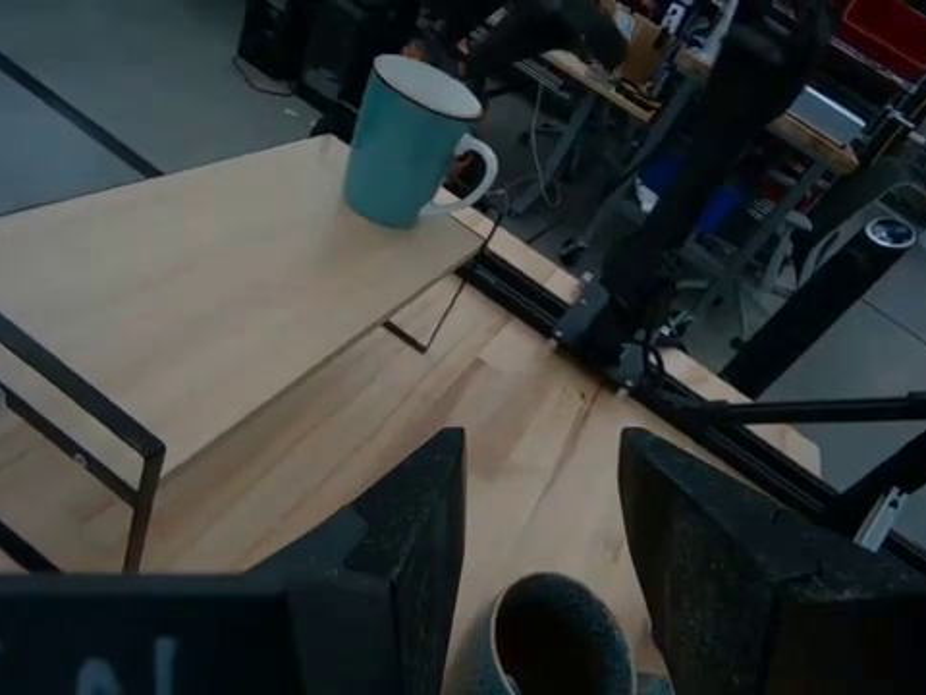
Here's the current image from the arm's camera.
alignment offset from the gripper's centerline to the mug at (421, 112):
left by 7 cm and up by 7 cm
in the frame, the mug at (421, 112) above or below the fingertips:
above
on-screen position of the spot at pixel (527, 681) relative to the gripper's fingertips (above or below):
below
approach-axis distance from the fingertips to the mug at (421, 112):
41 cm
